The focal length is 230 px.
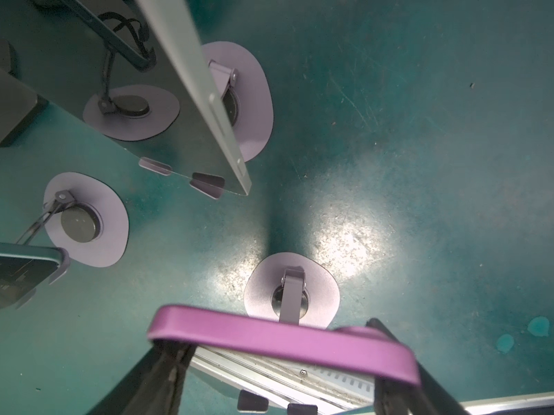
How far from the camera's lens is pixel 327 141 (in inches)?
6.87

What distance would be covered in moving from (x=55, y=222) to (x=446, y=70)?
0.340 m

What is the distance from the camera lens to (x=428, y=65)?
15.4 cm

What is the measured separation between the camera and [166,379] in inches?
3.04

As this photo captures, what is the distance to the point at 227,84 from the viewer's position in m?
0.156

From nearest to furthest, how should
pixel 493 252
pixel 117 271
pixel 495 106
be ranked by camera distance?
1. pixel 495 106
2. pixel 493 252
3. pixel 117 271

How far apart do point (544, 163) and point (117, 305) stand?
0.377m

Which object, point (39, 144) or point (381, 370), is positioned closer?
point (381, 370)

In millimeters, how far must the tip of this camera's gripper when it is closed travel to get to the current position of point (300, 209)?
107

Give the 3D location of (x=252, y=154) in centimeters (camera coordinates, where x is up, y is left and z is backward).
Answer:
(4.0, 1.8, -18.2)

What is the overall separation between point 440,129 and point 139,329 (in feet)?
1.042

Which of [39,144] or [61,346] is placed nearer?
[39,144]

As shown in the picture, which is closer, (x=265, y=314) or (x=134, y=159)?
(x=134, y=159)

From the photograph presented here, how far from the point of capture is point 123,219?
0.209 meters

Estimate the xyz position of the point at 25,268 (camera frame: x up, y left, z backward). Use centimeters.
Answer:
(-3.5, 15.7, -14.6)

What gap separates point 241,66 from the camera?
0.166 metres

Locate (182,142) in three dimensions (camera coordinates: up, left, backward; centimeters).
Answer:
(2.1, 3.2, -7.9)

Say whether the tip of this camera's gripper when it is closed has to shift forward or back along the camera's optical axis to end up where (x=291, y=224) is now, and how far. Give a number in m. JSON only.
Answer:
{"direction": "forward", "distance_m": 0.099}

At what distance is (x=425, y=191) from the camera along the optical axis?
17.6 centimetres

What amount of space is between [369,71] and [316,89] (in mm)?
37

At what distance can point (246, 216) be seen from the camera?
7.76 inches

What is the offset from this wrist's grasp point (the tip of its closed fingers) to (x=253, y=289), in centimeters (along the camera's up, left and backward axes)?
(-2.3, 2.0, -11.9)

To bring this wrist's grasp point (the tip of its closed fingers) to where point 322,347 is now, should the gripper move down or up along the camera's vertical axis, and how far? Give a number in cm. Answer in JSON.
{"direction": "up", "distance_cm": 1.8}

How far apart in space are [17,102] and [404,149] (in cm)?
30.3

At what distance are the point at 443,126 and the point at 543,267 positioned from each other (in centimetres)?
13.5

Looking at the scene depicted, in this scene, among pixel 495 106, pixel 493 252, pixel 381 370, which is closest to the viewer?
pixel 381 370

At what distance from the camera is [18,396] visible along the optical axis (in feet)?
0.943
